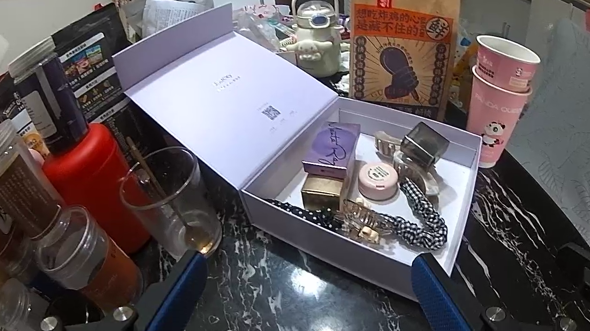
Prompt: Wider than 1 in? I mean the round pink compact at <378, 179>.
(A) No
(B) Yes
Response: B

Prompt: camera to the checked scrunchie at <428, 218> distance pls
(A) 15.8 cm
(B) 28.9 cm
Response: B

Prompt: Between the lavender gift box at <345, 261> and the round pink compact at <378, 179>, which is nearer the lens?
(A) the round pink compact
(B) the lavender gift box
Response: B

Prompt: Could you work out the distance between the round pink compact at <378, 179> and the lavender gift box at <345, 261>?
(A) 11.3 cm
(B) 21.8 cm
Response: A

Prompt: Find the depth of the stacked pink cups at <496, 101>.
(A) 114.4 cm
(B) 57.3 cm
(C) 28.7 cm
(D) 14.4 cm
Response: C

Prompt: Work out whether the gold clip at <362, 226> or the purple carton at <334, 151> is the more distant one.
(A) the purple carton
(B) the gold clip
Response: A

